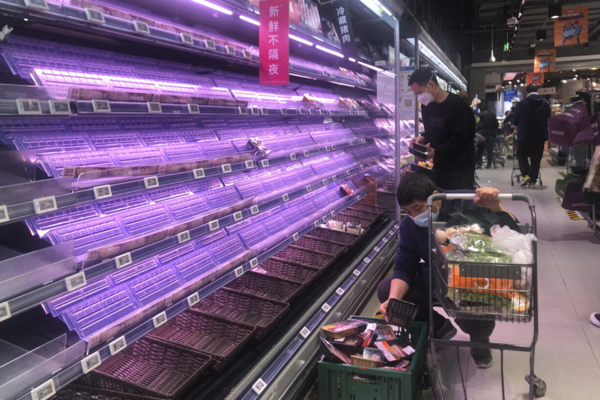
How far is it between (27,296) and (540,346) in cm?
314

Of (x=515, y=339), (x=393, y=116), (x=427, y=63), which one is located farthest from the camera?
(x=427, y=63)

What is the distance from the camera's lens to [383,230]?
508cm

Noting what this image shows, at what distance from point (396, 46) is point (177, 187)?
11.7ft

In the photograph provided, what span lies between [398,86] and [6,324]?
15.0 ft

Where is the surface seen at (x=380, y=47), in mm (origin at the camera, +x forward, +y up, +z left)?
(6312, 2035, -1083)

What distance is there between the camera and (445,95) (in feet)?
13.6

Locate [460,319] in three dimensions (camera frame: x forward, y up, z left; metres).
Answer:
(2.46, -0.63, -0.84)

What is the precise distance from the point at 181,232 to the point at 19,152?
783 mm

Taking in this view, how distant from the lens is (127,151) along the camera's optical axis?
7.72 feet

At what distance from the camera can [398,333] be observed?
2.88 metres

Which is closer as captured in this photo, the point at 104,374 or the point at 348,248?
the point at 104,374

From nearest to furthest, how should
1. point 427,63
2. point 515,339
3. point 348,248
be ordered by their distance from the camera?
point 515,339 → point 348,248 → point 427,63

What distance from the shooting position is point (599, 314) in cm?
354

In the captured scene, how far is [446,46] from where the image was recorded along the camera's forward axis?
11.5m

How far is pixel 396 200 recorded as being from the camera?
18.8ft

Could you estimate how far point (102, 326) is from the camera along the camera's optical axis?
6.16ft

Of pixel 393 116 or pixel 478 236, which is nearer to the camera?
pixel 478 236

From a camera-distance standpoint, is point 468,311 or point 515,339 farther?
point 515,339

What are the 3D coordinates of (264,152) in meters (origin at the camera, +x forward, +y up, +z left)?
(3.13, 0.31, 0.24)

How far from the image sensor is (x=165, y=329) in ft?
8.28

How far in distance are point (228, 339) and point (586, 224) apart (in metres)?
5.88

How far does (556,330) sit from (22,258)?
347 centimetres
